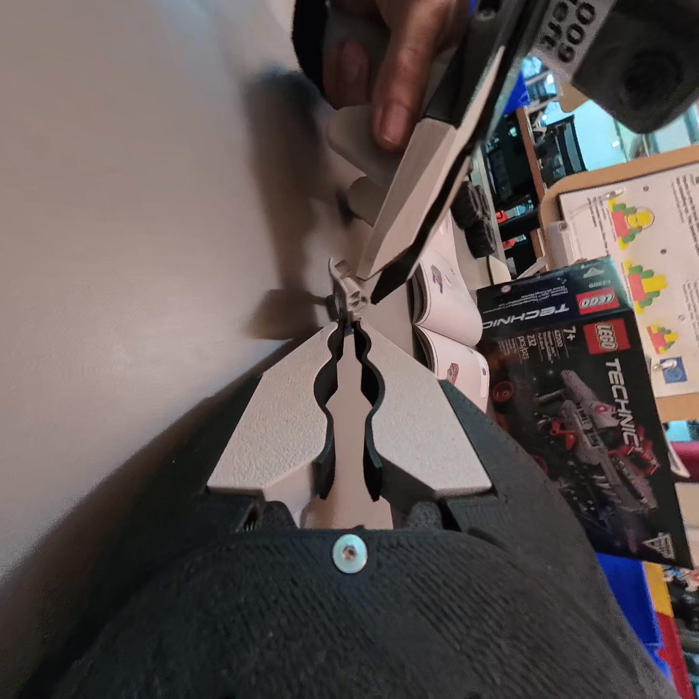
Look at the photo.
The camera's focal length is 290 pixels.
Input: Which is the closer of the two, the booklet near (446, 302) or the lego set box near (590, 397)? Reply in plain English.
Output: Of the booklet near (446, 302) and the lego set box near (590, 397), the camera is closer to the booklet.
Input: Which is the closer of the two, the spot at (614, 103) or the spot at (536, 103)? Reply in plain English.
Output: Of the spot at (614, 103) and the spot at (536, 103), the camera is closer to the spot at (614, 103).
Input: Which is the closer of the two, the spot at (228, 157) or the spot at (587, 458)? Reply in plain English.
Output: Of the spot at (228, 157) and the spot at (587, 458), the camera is closer to the spot at (228, 157).
